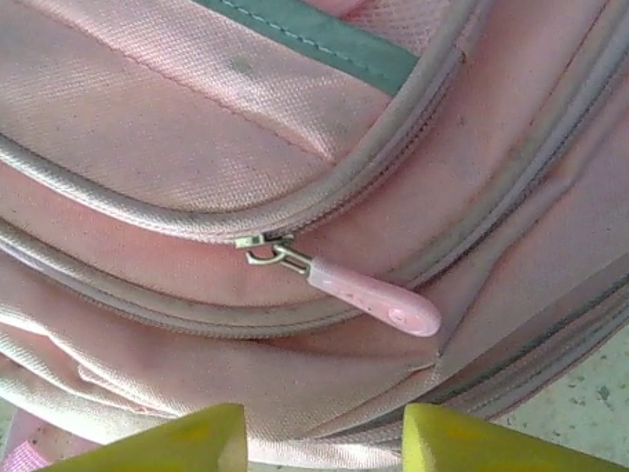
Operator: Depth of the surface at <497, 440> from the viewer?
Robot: approx. 0.074 metres
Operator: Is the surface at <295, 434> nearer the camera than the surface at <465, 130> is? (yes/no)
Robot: no
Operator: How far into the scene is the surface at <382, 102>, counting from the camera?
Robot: approx. 0.099 metres
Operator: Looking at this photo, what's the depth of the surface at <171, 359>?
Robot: approx. 0.129 metres
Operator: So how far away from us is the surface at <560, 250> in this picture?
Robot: approx. 0.112 metres
